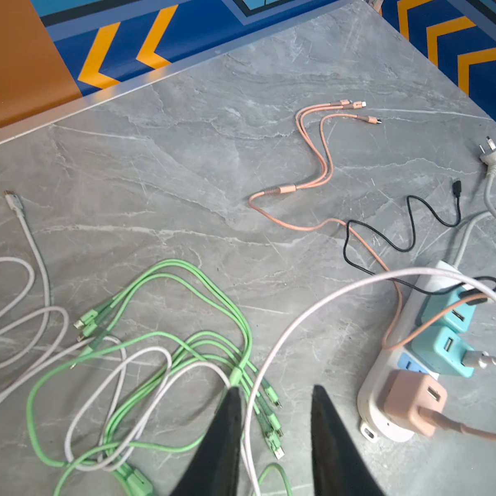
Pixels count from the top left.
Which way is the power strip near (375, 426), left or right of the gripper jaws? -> Right, that's it.
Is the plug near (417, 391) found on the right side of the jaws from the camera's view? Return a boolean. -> True
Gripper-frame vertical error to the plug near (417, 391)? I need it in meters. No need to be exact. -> It's 0.12m down in the gripper's frame.
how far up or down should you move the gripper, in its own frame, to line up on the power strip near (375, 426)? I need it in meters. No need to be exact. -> About 0.17m down.
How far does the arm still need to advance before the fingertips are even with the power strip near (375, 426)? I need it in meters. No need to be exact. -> 0.10m or so.
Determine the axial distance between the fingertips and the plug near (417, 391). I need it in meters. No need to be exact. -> Approximately 0.09m.
